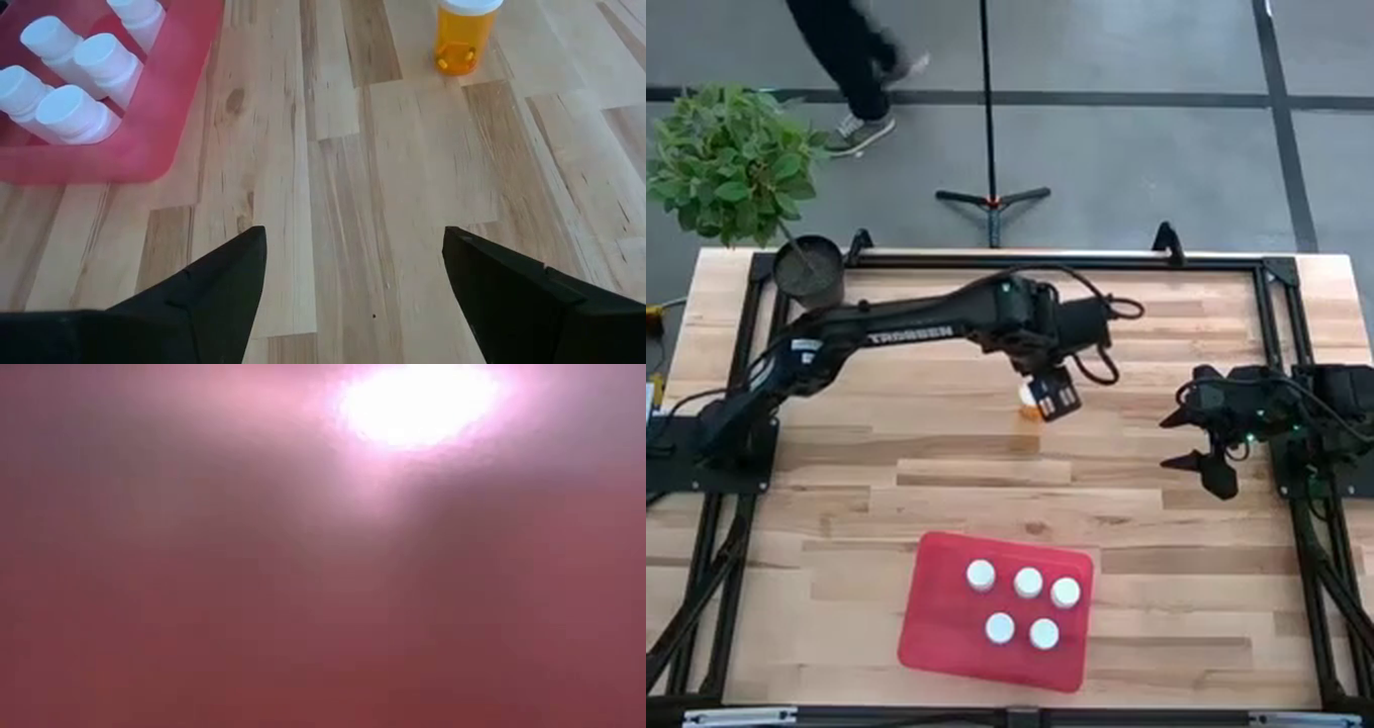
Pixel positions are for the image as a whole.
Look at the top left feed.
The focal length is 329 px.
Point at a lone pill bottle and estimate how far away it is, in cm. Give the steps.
Pixel: (464, 37)
Endpoints: (436, 35), (487, 38)
Apparent size = sqrt((487 - 436)^2 + (38 - 35)^2) = 51 px
Actual size: about 3.8 cm
Distance = focal length * actual size / apparent size = 329 * 3.8 / 51 = 24.5 cm
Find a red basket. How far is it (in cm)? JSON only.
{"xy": [173, 121], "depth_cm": 28.4}
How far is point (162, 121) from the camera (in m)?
0.267
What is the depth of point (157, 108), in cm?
25.8
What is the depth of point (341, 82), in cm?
29.6
